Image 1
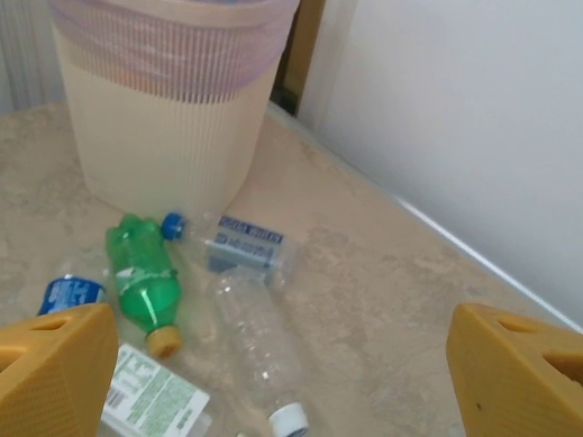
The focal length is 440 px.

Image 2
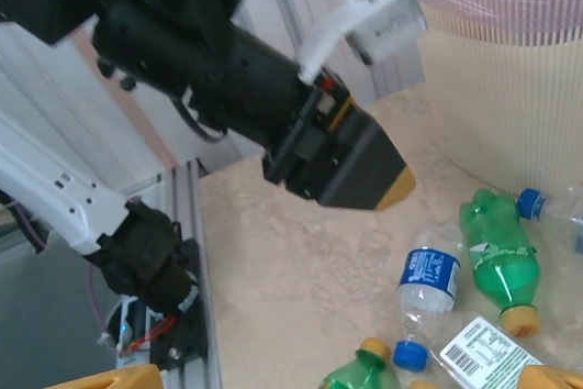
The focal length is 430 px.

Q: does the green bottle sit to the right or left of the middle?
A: Right.
